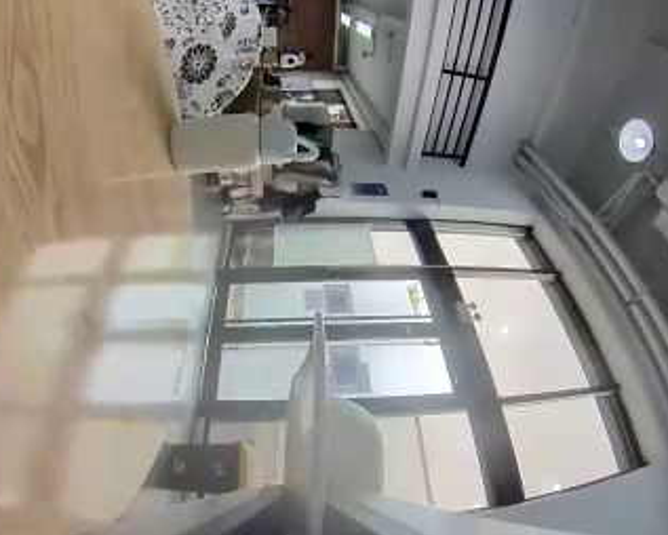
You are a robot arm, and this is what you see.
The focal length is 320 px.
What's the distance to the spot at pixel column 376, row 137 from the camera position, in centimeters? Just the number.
521.6
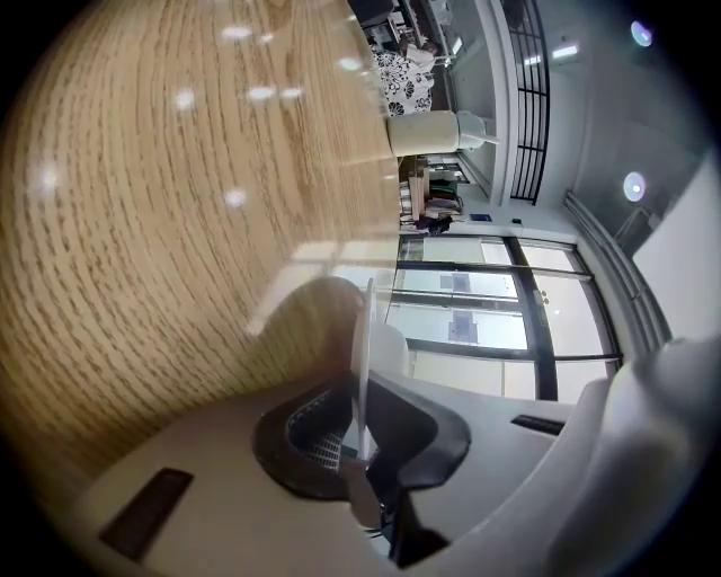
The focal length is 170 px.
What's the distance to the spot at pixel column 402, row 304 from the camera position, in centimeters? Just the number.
268.5
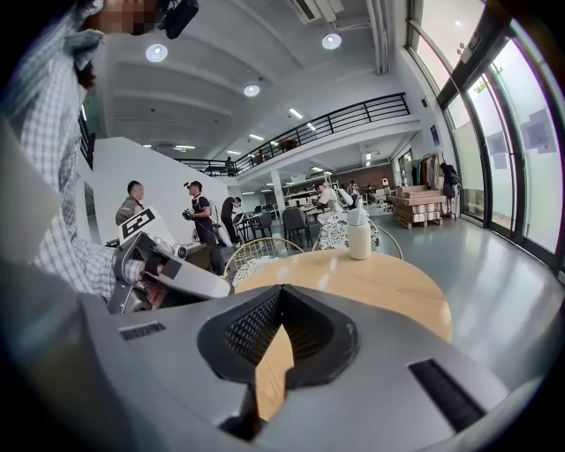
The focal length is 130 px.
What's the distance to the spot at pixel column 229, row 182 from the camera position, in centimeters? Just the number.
595.8
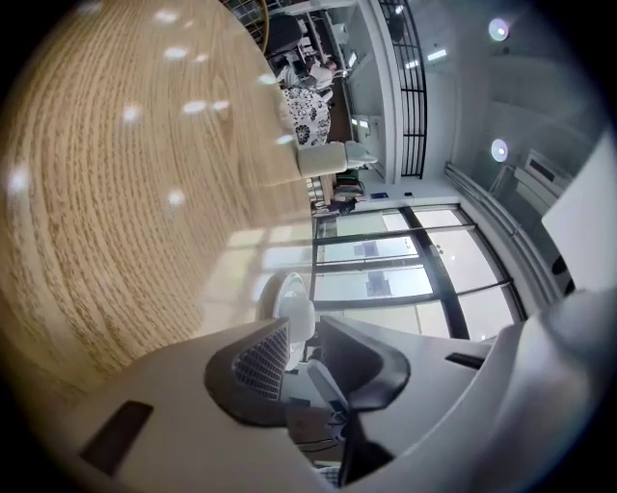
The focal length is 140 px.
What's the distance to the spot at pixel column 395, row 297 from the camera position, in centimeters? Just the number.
213.6
